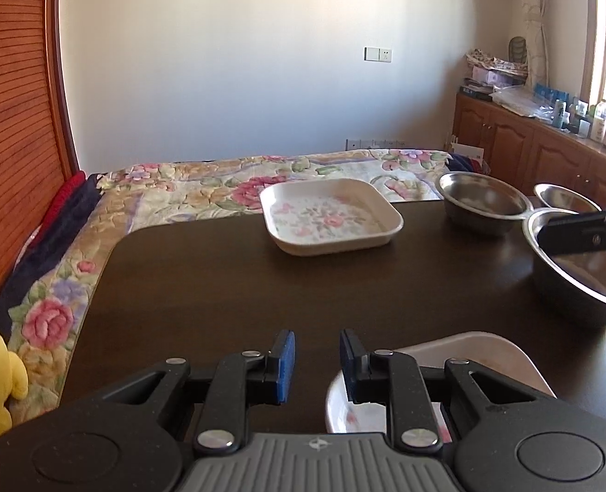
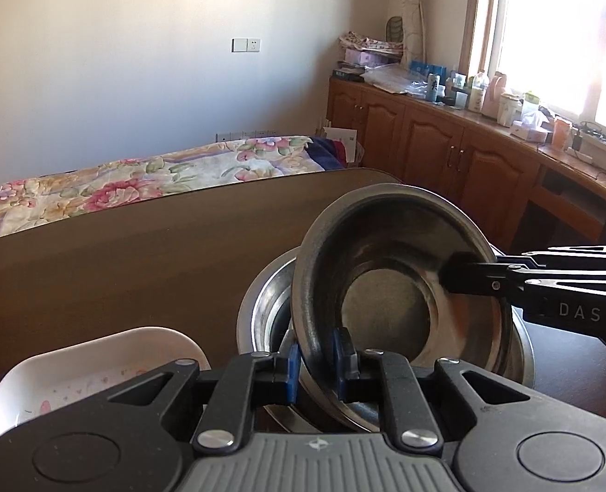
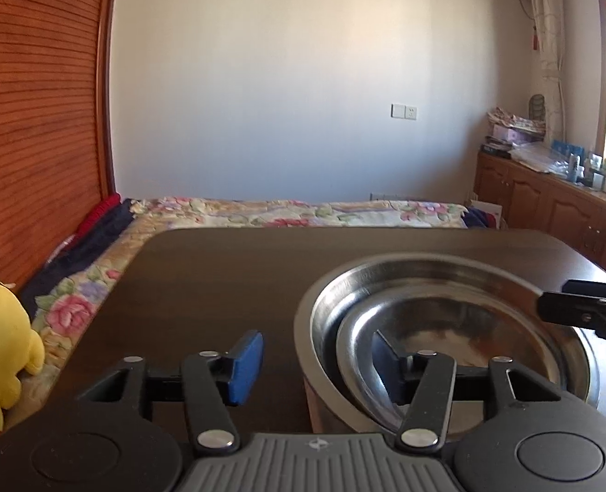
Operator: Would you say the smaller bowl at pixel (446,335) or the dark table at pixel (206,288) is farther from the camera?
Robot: the dark table
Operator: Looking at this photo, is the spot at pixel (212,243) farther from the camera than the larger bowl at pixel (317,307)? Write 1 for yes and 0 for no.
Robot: 1
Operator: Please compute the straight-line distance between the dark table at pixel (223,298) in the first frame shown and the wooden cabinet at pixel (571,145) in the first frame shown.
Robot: 159.0 cm
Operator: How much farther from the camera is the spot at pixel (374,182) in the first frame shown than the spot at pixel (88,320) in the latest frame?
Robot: 58.6 cm
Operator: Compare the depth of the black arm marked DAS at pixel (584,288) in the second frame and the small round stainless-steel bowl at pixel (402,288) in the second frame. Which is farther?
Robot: the small round stainless-steel bowl
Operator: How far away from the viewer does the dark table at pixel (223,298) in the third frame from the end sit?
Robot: 29.5 cm
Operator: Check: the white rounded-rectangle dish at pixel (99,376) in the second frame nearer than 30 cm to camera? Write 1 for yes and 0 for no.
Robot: 1
